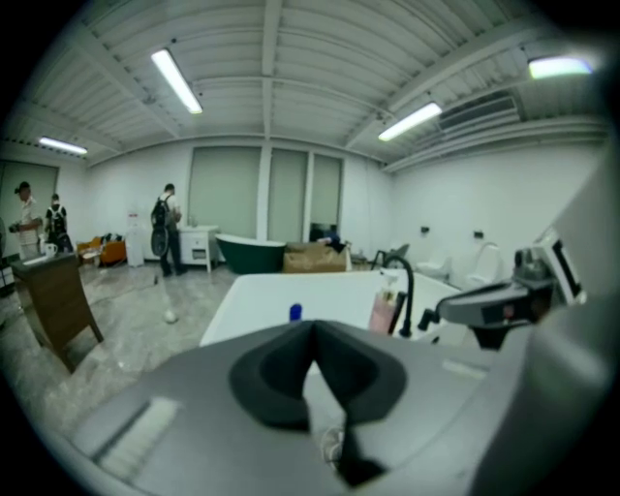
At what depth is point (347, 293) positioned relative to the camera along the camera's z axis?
3.342 feet

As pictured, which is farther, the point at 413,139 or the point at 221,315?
the point at 413,139

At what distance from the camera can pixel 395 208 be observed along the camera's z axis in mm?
3580

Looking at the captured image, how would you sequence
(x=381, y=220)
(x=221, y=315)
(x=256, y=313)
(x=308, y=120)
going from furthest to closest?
(x=381, y=220) → (x=308, y=120) → (x=256, y=313) → (x=221, y=315)

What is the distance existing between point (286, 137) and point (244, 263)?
258.6cm

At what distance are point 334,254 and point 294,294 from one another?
980 mm

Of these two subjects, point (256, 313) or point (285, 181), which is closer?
point (256, 313)

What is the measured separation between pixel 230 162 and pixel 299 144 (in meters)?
1.54

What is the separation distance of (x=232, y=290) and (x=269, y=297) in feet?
0.93

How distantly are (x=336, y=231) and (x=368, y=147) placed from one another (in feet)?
7.17

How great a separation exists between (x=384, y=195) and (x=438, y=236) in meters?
1.75

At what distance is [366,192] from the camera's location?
3.39 metres

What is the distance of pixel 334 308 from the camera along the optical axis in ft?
3.15

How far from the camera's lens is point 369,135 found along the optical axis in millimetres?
2454

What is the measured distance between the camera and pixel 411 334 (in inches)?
16.40

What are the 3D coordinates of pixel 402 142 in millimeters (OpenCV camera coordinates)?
(2008, -2324, 2476)

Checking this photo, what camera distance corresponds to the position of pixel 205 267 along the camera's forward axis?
2494 millimetres

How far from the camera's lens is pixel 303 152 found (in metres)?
2.95

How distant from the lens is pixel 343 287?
1.01 metres

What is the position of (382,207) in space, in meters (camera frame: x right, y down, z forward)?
(1.891, -1.088, 3.577)

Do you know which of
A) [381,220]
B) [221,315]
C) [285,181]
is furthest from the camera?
[381,220]

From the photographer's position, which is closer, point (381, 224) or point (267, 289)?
point (267, 289)

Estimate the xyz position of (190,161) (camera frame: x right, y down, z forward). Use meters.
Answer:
(-2.538, -1.849, 2.290)
